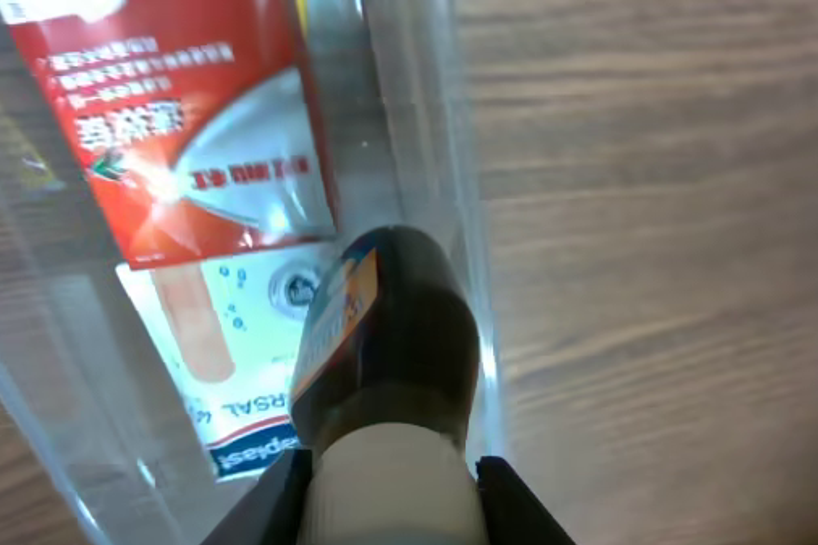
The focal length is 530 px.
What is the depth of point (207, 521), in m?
0.296
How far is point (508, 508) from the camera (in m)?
0.072
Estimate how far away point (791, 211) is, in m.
0.250
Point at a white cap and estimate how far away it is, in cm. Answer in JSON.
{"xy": [393, 523], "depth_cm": 7.0}
